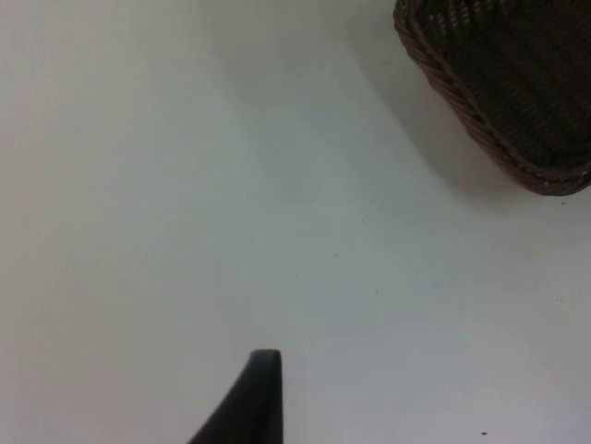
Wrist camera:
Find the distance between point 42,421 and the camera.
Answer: About 37.4 centimetres.
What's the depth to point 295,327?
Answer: About 39.7 centimetres.
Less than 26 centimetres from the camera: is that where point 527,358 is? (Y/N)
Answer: N.
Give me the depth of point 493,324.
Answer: About 39.9 centimetres.
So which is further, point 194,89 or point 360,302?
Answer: Point 194,89.
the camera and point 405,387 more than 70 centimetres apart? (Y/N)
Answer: N.
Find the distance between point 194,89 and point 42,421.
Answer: About 27.1 centimetres.
